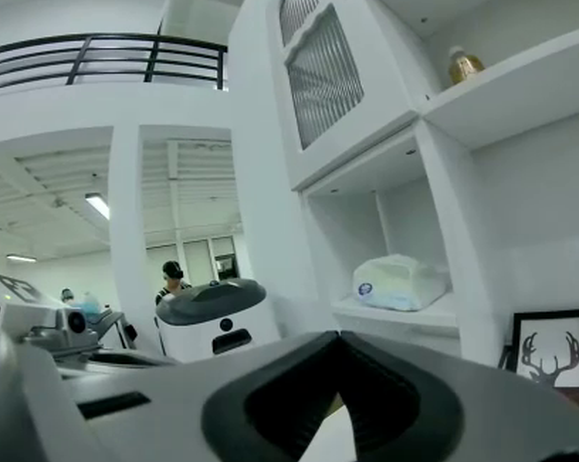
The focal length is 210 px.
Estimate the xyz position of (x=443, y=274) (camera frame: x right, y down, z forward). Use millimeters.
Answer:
(341, 101, 396)

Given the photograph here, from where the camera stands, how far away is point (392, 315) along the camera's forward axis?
277 mm

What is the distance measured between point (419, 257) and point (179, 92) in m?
2.28

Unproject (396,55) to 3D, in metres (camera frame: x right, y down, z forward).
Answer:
(0.126, -0.232, 0.208)

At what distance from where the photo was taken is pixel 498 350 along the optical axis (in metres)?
0.23

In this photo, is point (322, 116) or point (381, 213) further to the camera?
point (381, 213)

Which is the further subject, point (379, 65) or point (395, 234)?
point (395, 234)

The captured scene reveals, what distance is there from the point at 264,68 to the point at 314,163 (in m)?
1.22

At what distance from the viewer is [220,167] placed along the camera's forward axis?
2944mm

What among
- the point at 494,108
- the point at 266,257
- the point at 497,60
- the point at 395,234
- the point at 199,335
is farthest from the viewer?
the point at 266,257

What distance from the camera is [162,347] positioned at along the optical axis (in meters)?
0.97

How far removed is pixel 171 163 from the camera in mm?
2462

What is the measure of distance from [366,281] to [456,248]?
0.559 feet

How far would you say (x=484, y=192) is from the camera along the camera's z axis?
0.31 meters

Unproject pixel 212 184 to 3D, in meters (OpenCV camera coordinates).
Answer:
(-1.248, -0.724, 3.436)

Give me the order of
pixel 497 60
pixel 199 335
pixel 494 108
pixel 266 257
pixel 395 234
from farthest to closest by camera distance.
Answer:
pixel 266 257 → pixel 199 335 → pixel 395 234 → pixel 497 60 → pixel 494 108

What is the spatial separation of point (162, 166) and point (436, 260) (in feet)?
9.74

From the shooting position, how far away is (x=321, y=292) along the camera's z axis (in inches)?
16.90

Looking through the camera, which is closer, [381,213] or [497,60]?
[497,60]

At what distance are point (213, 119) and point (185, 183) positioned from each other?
154.5cm

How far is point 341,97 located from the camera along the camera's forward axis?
299 mm

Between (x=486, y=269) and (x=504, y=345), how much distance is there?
0.652 ft

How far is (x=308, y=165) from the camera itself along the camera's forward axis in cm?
39.0
